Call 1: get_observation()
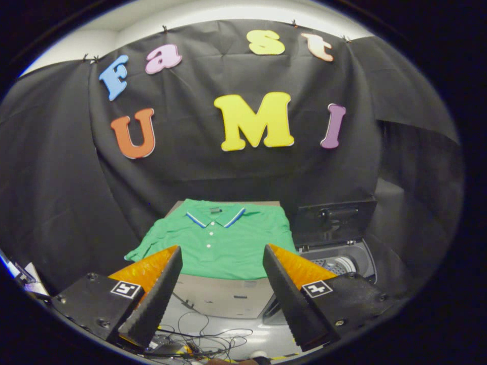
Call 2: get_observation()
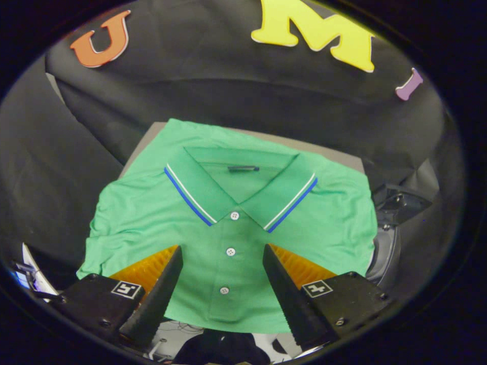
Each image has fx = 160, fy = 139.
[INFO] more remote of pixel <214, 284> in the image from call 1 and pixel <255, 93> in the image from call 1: pixel <255, 93> in the image from call 1
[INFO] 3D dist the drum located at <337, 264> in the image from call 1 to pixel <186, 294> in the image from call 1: 56.5 cm
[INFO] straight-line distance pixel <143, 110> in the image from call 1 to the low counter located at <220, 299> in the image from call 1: 96.7 cm
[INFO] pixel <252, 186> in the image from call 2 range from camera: 17.3 cm
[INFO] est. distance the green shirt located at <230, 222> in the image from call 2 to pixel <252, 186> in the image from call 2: 4.8 cm
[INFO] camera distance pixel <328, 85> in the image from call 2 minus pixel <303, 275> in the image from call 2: 29.0 cm
